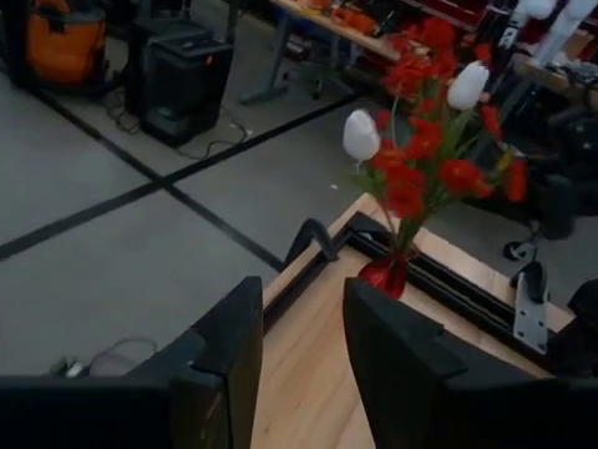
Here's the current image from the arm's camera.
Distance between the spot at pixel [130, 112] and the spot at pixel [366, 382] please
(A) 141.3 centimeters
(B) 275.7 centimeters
(B) 275.7 centimeters
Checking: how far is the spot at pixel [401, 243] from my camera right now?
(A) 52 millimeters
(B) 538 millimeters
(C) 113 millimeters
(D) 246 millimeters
(B) 538 millimeters
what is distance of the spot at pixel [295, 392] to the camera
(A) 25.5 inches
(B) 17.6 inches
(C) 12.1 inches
(B) 17.6 inches
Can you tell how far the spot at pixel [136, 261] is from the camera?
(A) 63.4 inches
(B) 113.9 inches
(A) 63.4 inches
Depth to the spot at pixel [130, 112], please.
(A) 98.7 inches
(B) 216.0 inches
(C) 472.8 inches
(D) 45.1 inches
(A) 98.7 inches
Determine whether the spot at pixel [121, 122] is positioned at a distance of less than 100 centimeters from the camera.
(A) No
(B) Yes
(A) No
